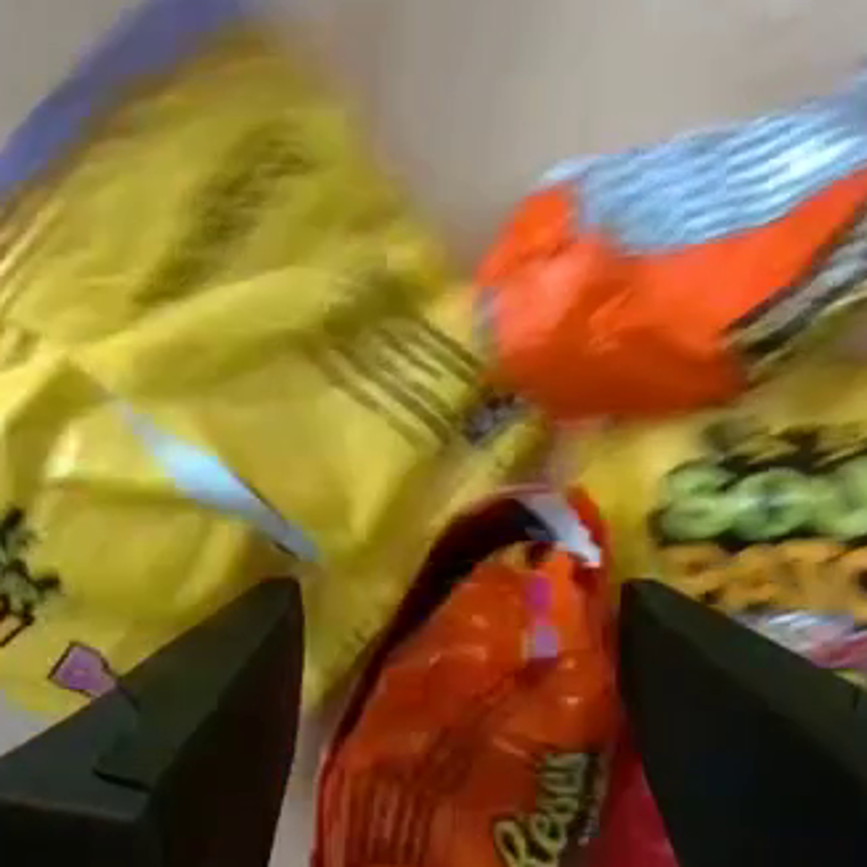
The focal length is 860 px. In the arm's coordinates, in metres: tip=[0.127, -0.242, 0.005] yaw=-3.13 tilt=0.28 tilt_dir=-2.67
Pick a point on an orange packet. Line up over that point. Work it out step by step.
Orange packet: at (473, 719)
Where the gripper would land: (472, 624)
Error right in the picture ≈ -0.001 m
Error up in the picture ≈ -0.010 m
Picture right, in the arm's axes = (cos(yaw), sin(yaw)) = (cos(-3.13), sin(-3.13)) = (-1.000, -0.012)
Picture up, in the arm's axes = (-sin(yaw), cos(yaw)) = (0.012, -1.000)
Move = error right × picture right + error up × picture up = -0.001 × (-1.000, -0.012) + (-0.010) × (0.012, -1.000) = (0.001, 0.010) m
Goal = tip + move = (0.127, -0.242) + (0.001, 0.010) = (0.128, -0.232) m
Length of the move = √(0.001² + 0.010²) = 0.010 m
Lined up already (within 0.02 m)? 0.010 < 0.02, so yes
